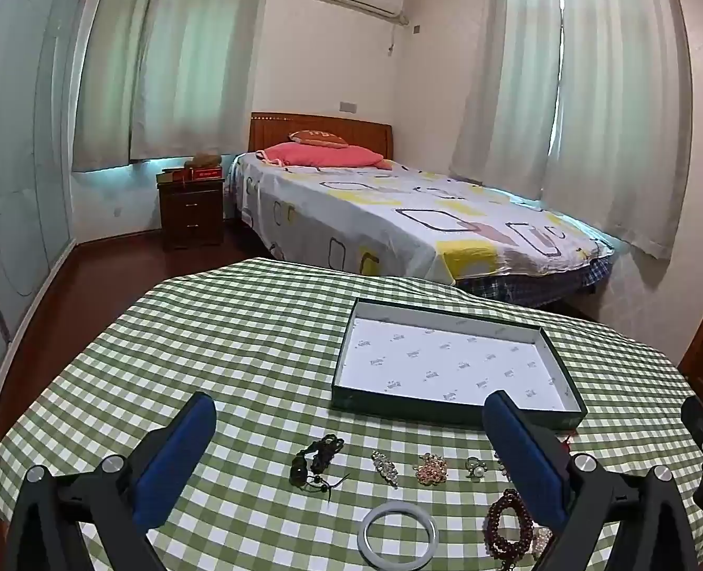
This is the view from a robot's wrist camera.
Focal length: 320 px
Question: Which is further into the scene, the point at [485, 517] or the point at [291, 250]?
1) the point at [291, 250] 2) the point at [485, 517]
Answer: 1

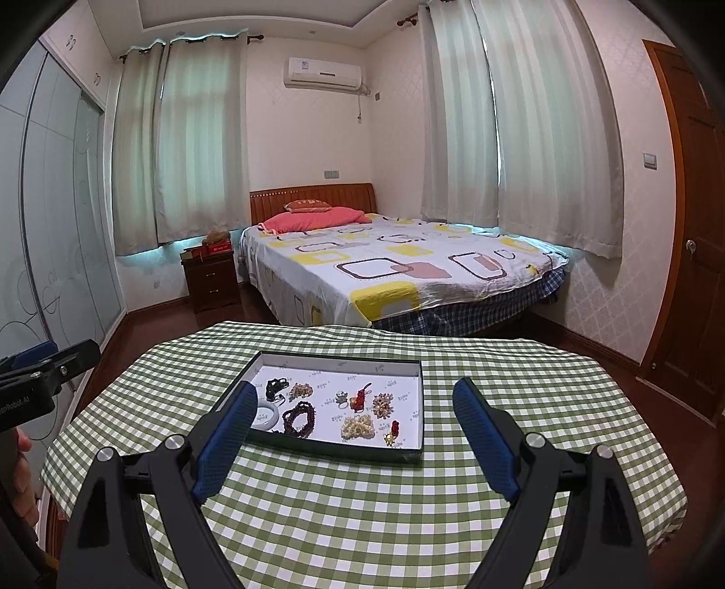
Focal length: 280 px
Question: Which is further into the scene, the point at [488, 293] or the point at [147, 315]?
1) the point at [147, 315] 2) the point at [488, 293]
Answer: 1

